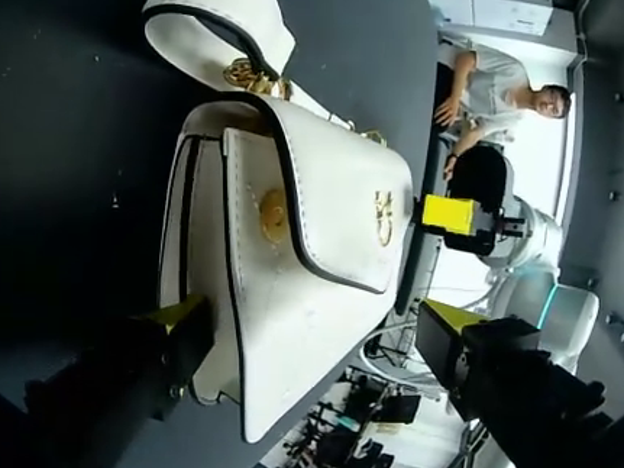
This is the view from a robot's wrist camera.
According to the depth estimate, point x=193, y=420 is 0.153m from the camera.
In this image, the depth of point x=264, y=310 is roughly 0.093m.
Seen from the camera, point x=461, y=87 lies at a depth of 1.194m.
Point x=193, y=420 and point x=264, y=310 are 0.125m apart.
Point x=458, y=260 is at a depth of 4.412m.
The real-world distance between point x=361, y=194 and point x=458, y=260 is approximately 4.856m.
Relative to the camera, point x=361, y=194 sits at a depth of 0.137m.
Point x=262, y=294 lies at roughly 0.093m from the camera.
